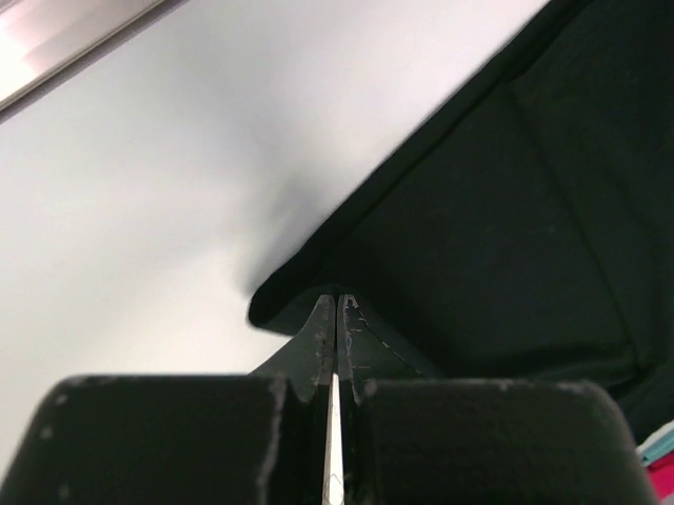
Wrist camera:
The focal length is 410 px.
distance the spot at x=361, y=337 to the black t-shirt @ x=506, y=231	17.5 centimeters
estimated depth of the black t-shirt @ x=506, y=231	24.5 centimeters
d(the spot at x=146, y=49, the spot at x=270, y=220)	8.0 centimeters
